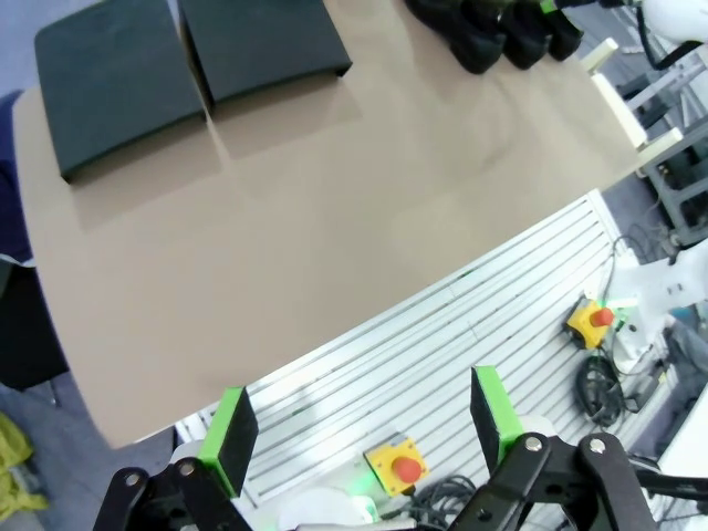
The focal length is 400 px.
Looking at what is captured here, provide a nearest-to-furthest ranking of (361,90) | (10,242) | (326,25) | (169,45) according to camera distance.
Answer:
(169,45)
(326,25)
(361,90)
(10,242)

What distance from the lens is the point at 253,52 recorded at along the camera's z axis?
1.631ft

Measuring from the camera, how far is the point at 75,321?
17.15 inches

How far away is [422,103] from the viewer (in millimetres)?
639

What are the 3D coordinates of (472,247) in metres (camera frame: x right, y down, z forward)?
(0.178, -0.039, 0.599)

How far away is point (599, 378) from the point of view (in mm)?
750

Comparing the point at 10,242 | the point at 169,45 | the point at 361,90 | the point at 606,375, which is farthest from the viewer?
the point at 10,242

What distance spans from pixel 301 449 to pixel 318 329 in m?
0.233

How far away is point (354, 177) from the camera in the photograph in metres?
0.575

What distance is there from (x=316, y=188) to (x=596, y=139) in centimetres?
64.4

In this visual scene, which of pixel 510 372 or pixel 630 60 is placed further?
pixel 630 60

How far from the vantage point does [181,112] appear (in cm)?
46.3

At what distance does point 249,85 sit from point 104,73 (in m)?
0.209

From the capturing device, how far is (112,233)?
18.58 inches

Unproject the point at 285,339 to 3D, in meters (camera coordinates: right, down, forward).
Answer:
(-0.090, 0.085, 0.503)

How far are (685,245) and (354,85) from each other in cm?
254.8

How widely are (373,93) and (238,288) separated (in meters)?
0.381

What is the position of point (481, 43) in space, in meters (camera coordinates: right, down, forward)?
(0.225, -0.411, 0.618)

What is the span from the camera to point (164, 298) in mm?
474

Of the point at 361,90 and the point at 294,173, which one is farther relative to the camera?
the point at 361,90

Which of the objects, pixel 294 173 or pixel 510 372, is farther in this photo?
pixel 510 372

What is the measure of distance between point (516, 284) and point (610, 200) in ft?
5.420

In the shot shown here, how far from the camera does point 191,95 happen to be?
46.7 centimetres
